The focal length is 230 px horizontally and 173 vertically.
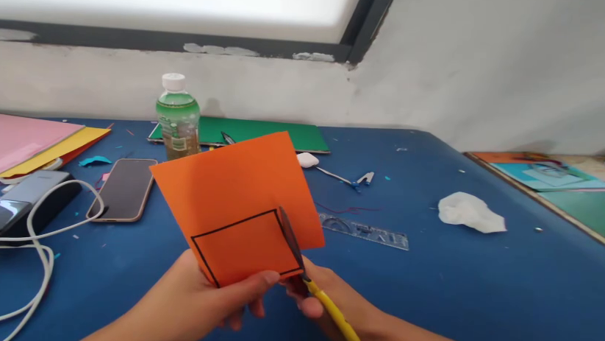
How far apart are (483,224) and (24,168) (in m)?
0.790

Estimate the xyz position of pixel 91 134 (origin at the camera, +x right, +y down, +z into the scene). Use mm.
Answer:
(-452, -104, 401)

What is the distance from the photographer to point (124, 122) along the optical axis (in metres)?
0.474

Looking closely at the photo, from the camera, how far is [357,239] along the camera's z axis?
1.300ft

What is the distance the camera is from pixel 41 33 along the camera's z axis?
1.024ft

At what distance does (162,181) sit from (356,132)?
0.615 m

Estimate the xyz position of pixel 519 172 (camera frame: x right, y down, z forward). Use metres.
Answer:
(0.715, 0.002, 1.028)

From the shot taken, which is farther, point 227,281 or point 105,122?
point 105,122

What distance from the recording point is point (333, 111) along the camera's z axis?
2.221 feet

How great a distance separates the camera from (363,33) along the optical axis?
0.517 meters

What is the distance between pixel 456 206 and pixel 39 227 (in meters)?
0.657

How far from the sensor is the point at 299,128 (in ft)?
2.037

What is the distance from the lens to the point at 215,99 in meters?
0.551

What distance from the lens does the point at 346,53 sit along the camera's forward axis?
1.792 feet

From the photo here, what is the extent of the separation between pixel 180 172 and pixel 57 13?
0.538m

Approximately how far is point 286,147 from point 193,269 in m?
0.138

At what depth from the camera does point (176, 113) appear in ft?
0.948

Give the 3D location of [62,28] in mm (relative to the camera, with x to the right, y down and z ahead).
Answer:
(-446, -358, 322)

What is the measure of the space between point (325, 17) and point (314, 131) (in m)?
0.317

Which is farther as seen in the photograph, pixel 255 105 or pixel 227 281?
pixel 255 105
